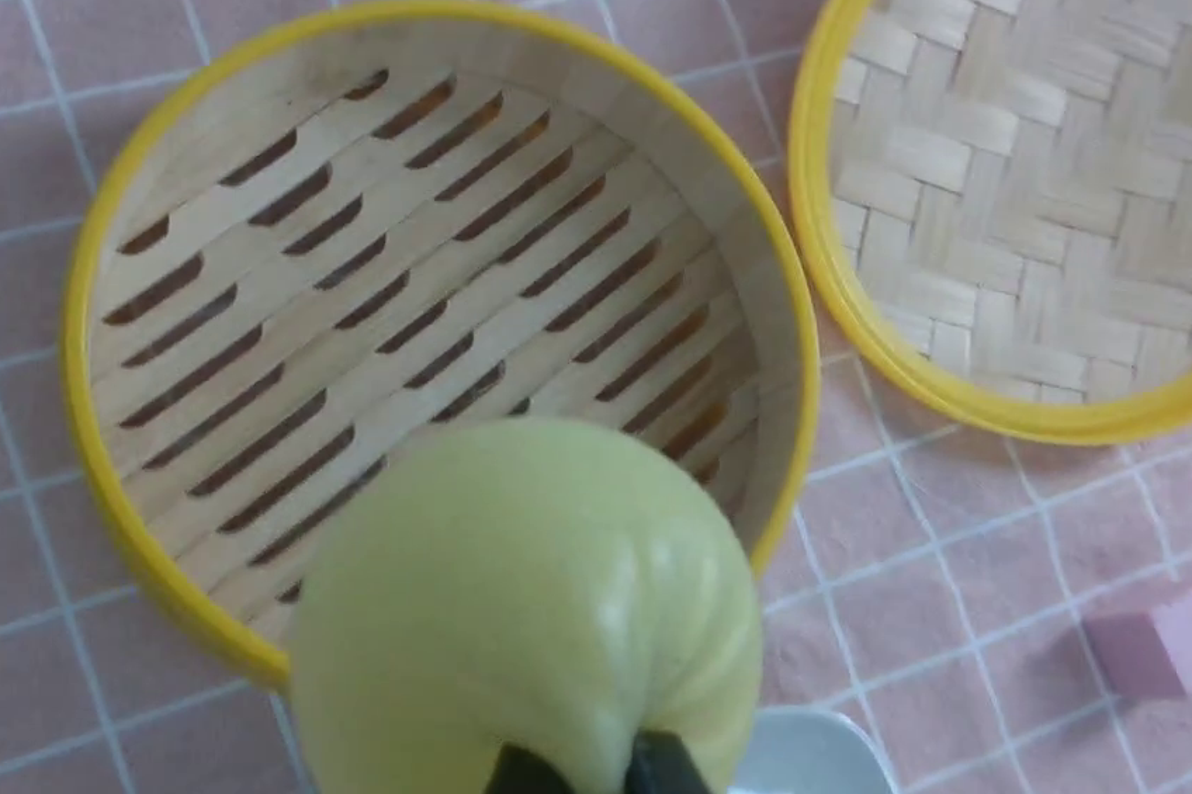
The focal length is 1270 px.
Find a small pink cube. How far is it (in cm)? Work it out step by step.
Pixel: (1171, 648)
Endpoints: (1158, 604), (1188, 695)
Size in the image = √((1188 - 1158)² + (695 - 604)²) = 96 px
True size ≈ 3.3 cm
Depth = focal length × true size / size in the image = 1270 × 3.3 / 96 = 43.7 cm
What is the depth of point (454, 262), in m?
0.41
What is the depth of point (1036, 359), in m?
0.48
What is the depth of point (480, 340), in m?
0.40
